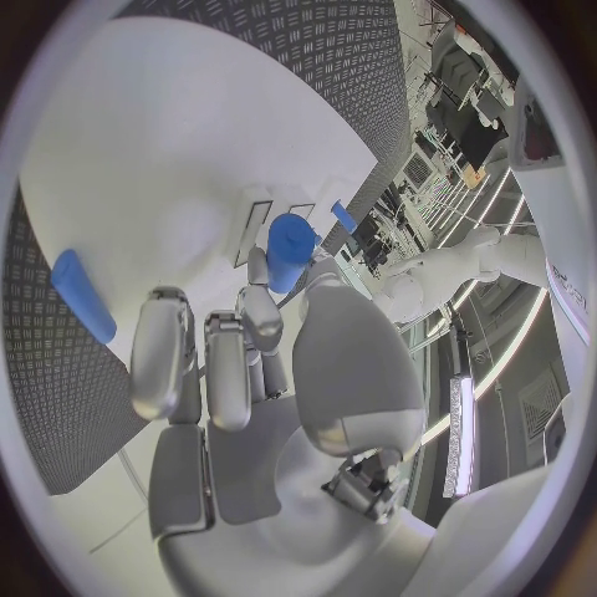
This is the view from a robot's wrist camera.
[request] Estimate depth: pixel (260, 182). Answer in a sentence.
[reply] From where the picture was taken, pixel (260, 182) is about 10.8 centimeters away.
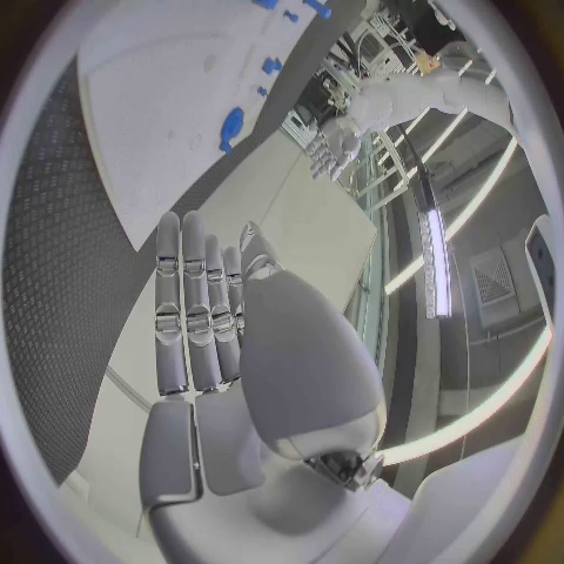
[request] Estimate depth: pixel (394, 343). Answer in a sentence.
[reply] From where the picture was taken, pixel (394, 343) is about 180.0 centimeters away.
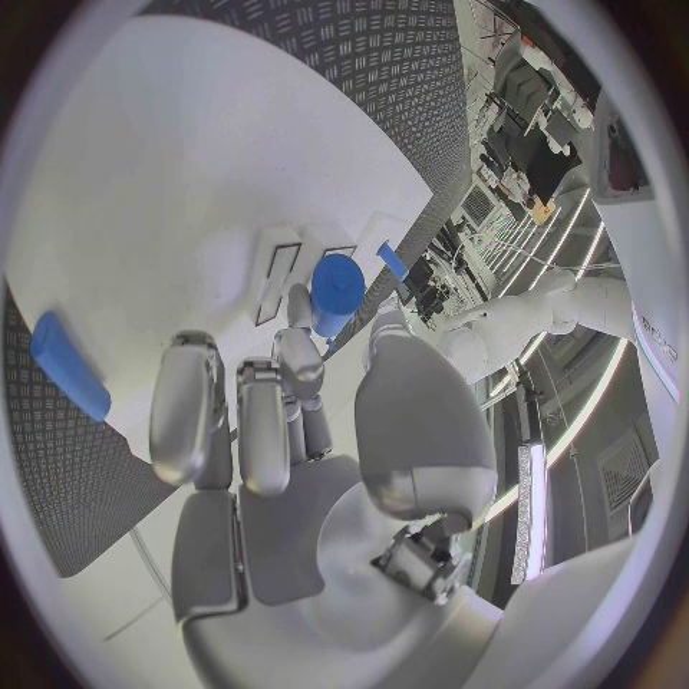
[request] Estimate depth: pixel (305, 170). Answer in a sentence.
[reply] From where the picture was taken, pixel (305, 170) is about 8.4 centimeters away.
